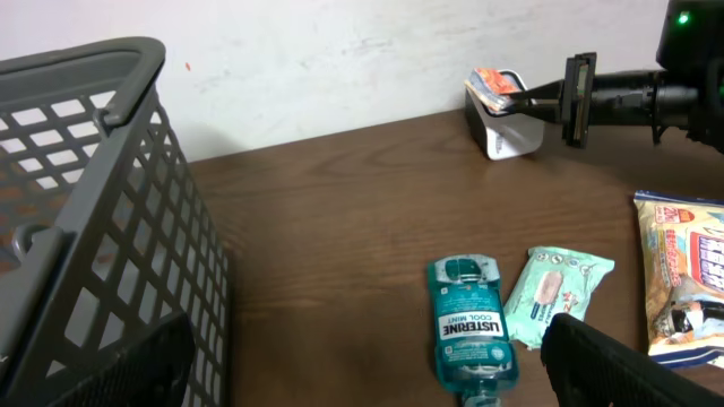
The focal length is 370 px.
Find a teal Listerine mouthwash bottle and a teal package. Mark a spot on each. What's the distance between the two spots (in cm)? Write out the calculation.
Teal Listerine mouthwash bottle: pixel (476, 362), depth ≈ 31.7 cm
Teal package: pixel (561, 276), depth ≈ 37.0 cm
Difference across the image ≈ 12.1 cm
Depth difference = 37.0 - 31.7 = 5.3 cm
Straight-line distance = √(difference across the image² + depth difference²) = √(12.1² + 5.3²) = 13.2 cm
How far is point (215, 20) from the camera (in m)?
0.529
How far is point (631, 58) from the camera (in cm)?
65.2
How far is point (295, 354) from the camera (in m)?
0.385
